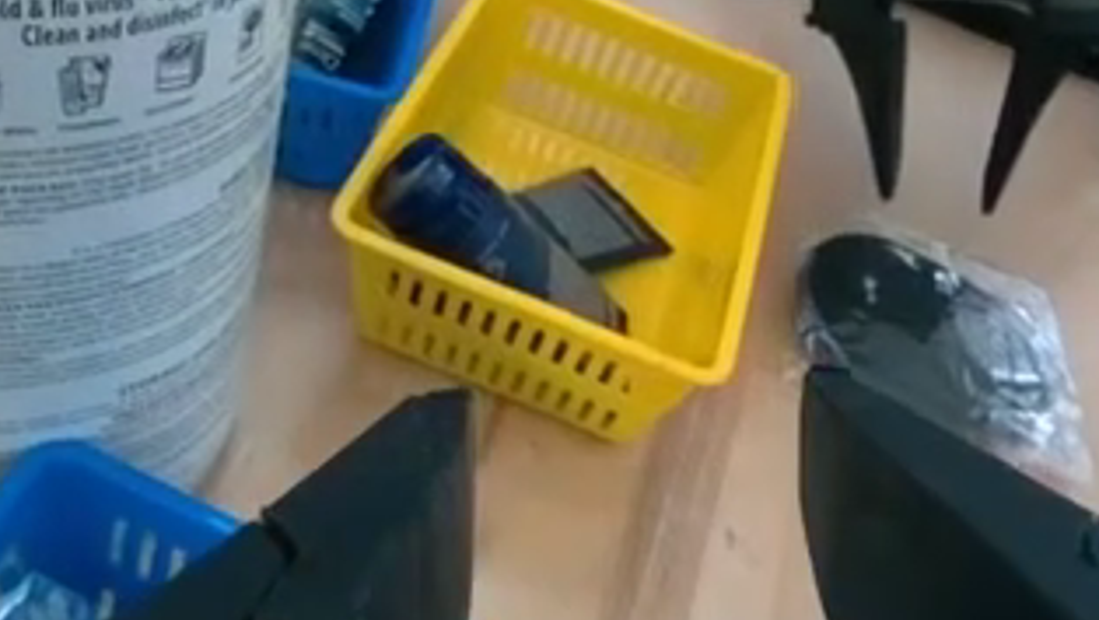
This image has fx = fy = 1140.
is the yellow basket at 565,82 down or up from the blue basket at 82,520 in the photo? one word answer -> up
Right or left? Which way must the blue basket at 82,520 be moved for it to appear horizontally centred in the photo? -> right
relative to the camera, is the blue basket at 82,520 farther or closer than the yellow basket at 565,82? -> closer
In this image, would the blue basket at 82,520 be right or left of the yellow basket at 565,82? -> left
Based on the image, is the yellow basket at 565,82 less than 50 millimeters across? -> no
